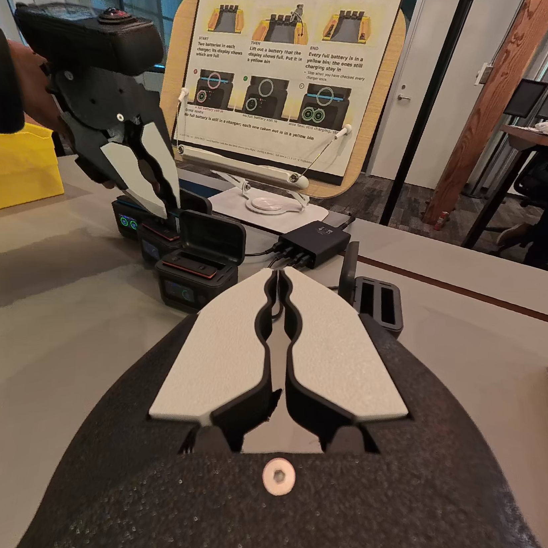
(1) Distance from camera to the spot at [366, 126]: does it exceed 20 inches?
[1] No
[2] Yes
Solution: [1]
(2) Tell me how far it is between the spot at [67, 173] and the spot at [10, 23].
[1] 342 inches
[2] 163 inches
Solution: [2]
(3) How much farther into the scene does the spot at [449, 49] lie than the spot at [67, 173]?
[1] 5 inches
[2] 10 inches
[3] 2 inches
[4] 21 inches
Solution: [4]
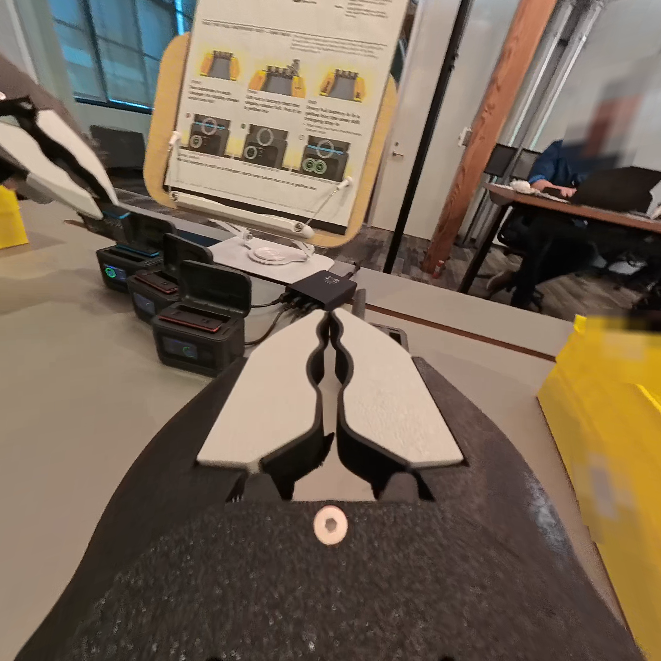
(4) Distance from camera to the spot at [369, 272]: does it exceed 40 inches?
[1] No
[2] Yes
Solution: [1]
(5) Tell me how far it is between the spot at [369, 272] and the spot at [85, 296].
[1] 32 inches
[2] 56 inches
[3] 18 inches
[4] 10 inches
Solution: [3]
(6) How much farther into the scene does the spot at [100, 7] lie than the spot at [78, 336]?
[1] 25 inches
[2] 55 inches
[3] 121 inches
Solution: [3]
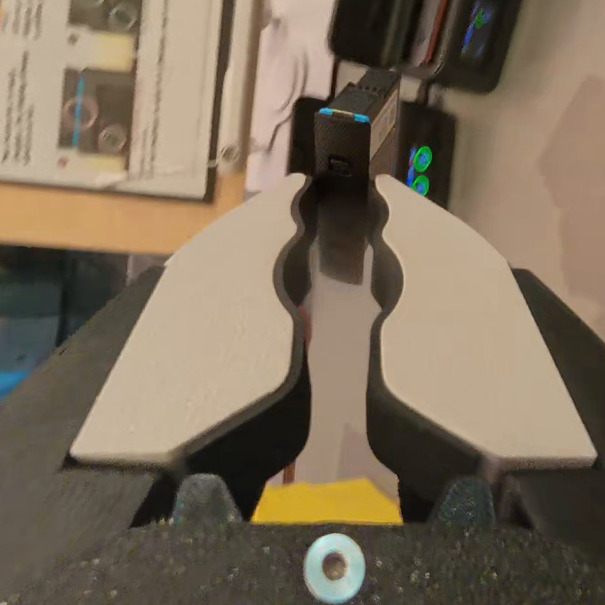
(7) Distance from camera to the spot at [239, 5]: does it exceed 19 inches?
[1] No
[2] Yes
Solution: [1]
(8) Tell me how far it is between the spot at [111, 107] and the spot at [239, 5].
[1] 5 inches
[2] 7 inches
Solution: [1]
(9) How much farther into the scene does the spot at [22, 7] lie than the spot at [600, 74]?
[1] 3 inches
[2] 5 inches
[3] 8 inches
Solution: [2]
